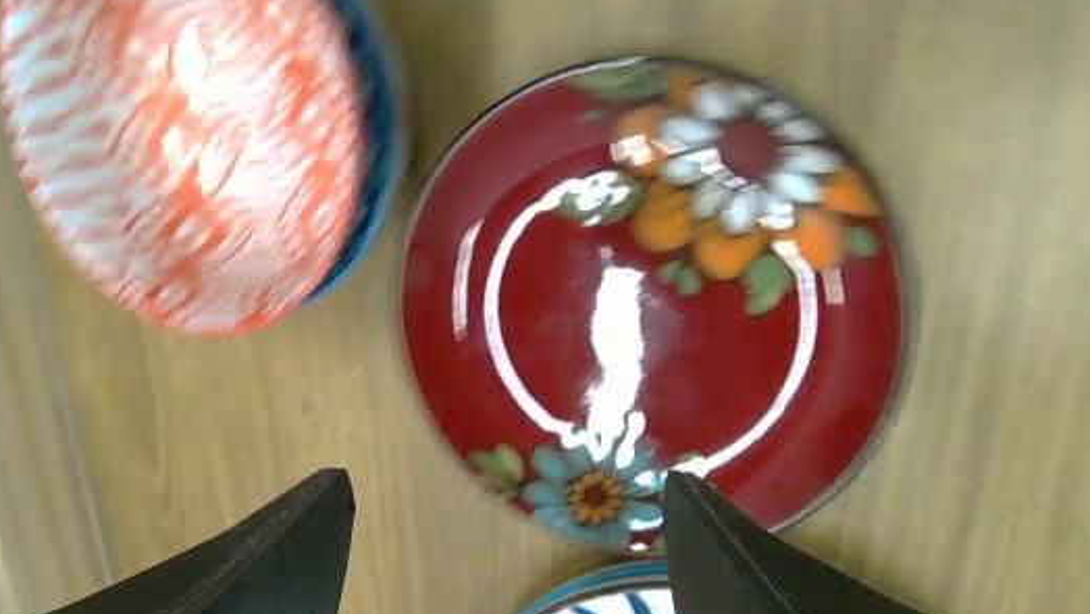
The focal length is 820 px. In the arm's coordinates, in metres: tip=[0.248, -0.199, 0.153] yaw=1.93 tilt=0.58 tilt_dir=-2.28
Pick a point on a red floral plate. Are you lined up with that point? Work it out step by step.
Red floral plate: at (652, 284)
Spot straight below the gripper: (639, 307)
Gap right in the picture ~ 0.003 m
Gap up in the picture ~ 0.007 m
Picture right, in the arm's axes = (cos(yaw), sin(yaw)) = (cos(1.93), sin(1.93)) = (-0.352, 0.936)
Picture up, in the arm's axes = (-sin(yaw), cos(yaw)) = (-0.936, -0.352)
Move = gap right * picture right + gap up * picture up = 0.003 * (-0.352, 0.936) + 0.007 * (-0.936, -0.352) = (-0.008, 0.000) m
New position = tip + move = (0.248, -0.199) + (-0.008, 0.000) = (0.240, -0.199) m
Length of the move = sqrt((-0.008)**2 + 0.000**2) = 0.008 m
Lined up (within 0.02 m)? 0.008 < 0.02, so yes
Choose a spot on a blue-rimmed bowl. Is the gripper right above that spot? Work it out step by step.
Blue-rimmed bowl: at (375, 55)
Spot straight below the gripper: (639, 307)
Gap right in the picture ~ -0.060 m
Gap up in the picture ~ 0.075 m
Picture right, in the arm's axes = (cos(yaw), sin(yaw)) = (cos(1.93), sin(1.93)) = (-0.352, 0.936)
Picture up, in the arm's axes = (-sin(yaw), cos(yaw)) = (-0.936, -0.352)
Move = gap right * picture right + gap up * picture up = -0.060 * (-0.352, 0.936) + 0.075 * (-0.936, -0.352) = (-0.049, -0.083) m
New position = tip + move = (0.248, -0.199) + (-0.049, -0.083) = (0.199, -0.282) m
Length of the move = sqrt((-0.049)**2 + (-0.083)**2) = 0.096 m
Lined up (within 0.02 m)? 0.096 >= 0.02, so no
